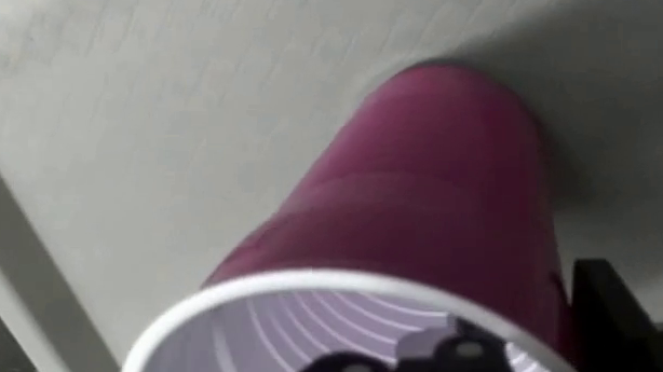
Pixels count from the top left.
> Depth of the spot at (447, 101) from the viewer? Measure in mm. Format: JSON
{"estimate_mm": 198}
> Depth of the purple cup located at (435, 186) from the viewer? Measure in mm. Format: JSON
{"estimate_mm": 151}
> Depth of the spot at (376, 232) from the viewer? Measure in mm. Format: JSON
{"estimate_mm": 130}
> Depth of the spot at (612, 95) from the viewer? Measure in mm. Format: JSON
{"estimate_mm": 224}
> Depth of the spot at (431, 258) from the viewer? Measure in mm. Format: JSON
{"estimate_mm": 126}
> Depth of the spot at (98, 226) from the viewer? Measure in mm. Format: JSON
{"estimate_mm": 279}
